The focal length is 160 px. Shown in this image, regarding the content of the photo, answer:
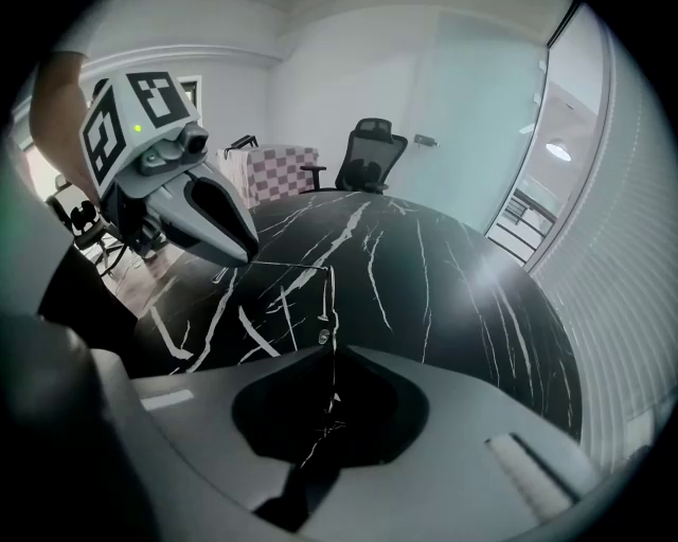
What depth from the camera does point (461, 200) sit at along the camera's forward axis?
3.796ft

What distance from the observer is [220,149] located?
1.116 metres

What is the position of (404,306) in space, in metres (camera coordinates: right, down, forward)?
(0.081, 0.049, 0.185)

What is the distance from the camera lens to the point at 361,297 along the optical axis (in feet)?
0.616

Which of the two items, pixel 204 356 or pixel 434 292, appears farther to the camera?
pixel 434 292

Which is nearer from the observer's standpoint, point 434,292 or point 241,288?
point 241,288

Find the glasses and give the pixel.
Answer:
(331,296)

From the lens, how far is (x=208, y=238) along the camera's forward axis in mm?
108

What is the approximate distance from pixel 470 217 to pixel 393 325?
5.322ft

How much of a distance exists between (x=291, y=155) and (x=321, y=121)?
94.2 centimetres

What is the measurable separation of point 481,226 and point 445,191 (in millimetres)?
473

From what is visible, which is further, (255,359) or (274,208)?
(274,208)

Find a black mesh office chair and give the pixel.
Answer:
[371, 155]

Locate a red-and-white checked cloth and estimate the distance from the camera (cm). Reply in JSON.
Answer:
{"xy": [269, 163], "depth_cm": 97.0}

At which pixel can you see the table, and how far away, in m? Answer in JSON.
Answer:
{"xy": [446, 285], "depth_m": 0.221}

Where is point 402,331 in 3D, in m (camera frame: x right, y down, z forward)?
(0.070, 0.071, 0.160)

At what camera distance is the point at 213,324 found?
136mm

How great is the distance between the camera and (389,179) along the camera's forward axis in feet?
4.652

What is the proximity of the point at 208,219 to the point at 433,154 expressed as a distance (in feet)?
5.376

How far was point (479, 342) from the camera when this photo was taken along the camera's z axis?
15.2 centimetres

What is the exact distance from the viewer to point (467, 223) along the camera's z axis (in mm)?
1222
